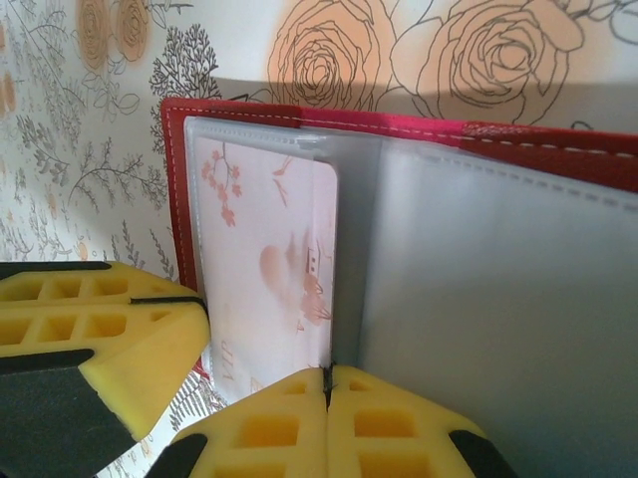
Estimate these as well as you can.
As seen in the photo, which lies farther from the camera: the surface at x=247, y=186 or the surface at x=159, y=157? Answer in JSON. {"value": "surface at x=159, y=157"}
Is the surface at x=58, y=459 set back farther from the camera than the surface at x=595, y=450? Answer in JSON. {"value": true}
Compare the depth of the surface at x=25, y=209 and the surface at x=110, y=227. Which is farther? Answer in JSON. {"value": "surface at x=25, y=209"}
How far is the surface at x=564, y=383 from me, looking through this camera? Give it in cm. Answer in JSON. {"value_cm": 6.7}
distance the surface at x=25, y=209 and the surface at x=58, y=459
Give it in cm. Answer in JSON. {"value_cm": 29.2}
Length of the straight line joining the surface at x=564, y=383 and the surface at x=159, y=157? Give it in cm. Answer in JSON. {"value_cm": 15.2}
What's the length of the vector from the surface at x=110, y=227 to the surface at x=595, y=450? Give it in cm. Answer in JSON. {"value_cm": 21.4}
